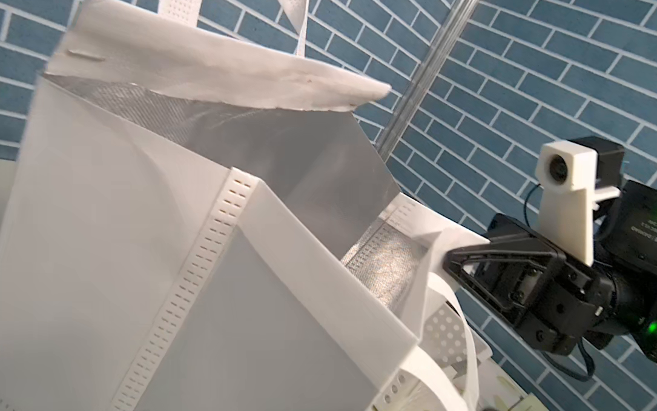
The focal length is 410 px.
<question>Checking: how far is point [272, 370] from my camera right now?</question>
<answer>5.9 inches</answer>
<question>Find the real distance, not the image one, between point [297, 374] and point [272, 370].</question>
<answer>0.4 inches</answer>
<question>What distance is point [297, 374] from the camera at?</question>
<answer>5.8 inches</answer>
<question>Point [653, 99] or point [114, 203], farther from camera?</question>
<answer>point [653, 99]</answer>
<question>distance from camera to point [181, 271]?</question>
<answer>6.1 inches</answer>
